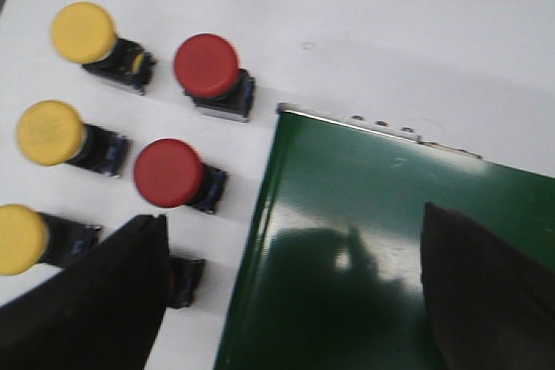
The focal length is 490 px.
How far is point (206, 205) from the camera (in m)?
0.314
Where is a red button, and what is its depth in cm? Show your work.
Location: (167, 171)
Edges: (134, 173), (202, 173)
Span in pixels = 202 - 134 = 68 px
Actual span ≈ 3.7 cm
Depth = focal length · actual span / span in pixels = 490 · 3.7 / 68 = 26.7 cm
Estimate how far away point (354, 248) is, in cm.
25.9
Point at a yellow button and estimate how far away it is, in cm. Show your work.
Location: (83, 31)
Edges: (51, 32), (115, 32)
Span in pixels = 115 - 51 = 64 px
Actual span ≈ 3.6 cm
Depth = focal length · actual span / span in pixels = 490 · 3.6 / 64 = 27.6 cm
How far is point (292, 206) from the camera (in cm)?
26.5
